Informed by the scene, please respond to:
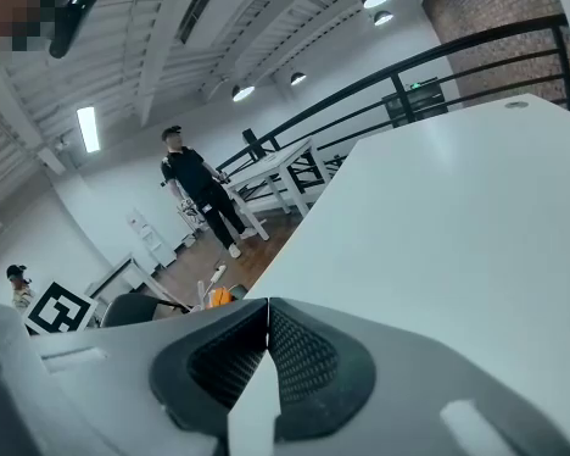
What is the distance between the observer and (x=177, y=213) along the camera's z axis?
331.0 centimetres

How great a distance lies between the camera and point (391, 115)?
3891 millimetres

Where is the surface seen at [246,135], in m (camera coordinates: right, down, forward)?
(-0.710, -1.721, 3.146)

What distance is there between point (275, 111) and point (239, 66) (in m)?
1.741

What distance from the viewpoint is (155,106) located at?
8.888 ft

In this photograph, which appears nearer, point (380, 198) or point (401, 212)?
point (401, 212)

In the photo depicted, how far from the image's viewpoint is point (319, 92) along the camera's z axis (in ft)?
14.428

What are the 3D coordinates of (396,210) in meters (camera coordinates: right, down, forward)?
(0.161, -0.023, 0.246)

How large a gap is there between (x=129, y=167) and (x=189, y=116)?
1649 mm

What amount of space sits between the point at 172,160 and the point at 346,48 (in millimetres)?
5014

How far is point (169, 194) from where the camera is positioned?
10.424 feet

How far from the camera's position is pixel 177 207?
3.300 m

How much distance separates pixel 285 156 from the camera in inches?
47.20

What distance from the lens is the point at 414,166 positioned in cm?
29.6

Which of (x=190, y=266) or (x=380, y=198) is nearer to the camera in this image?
(x=380, y=198)

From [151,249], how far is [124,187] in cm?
125.0

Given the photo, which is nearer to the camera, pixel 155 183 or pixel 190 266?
pixel 190 266
